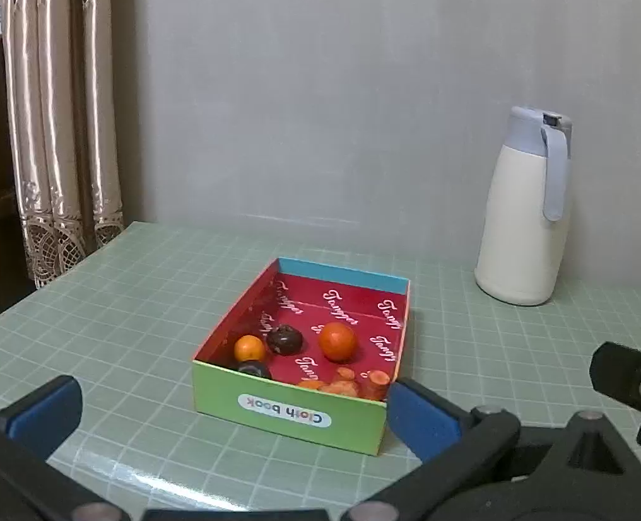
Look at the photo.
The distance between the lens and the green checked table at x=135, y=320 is 512 millimeters.
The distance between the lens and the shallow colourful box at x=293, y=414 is 354 millimeters.
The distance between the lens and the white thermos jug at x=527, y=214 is 570 millimeters.
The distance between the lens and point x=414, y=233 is 773 millimeters.
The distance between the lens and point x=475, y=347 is 523 millimeters.
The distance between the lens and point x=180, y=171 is 817 millimeters.
